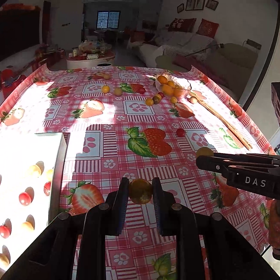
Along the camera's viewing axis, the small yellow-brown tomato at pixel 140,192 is 0.108 meters out.
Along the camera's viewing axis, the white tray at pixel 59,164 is 0.177 meters out.
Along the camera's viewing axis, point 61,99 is 0.336 meters out.
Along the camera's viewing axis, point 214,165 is 0.148 meters out.
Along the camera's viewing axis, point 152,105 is 0.360 meters out.
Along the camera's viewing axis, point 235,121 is 0.376 meters out.
